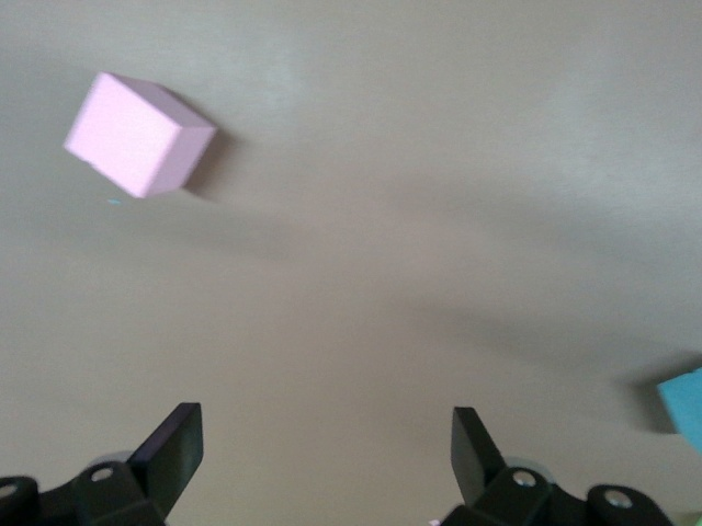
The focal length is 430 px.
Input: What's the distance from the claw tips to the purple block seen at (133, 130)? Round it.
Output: 9 in
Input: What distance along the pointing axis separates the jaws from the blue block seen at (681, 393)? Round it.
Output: 7 in
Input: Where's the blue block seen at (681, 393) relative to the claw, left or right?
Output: Right
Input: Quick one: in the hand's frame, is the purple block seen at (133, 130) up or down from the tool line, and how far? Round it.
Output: Up 6 in
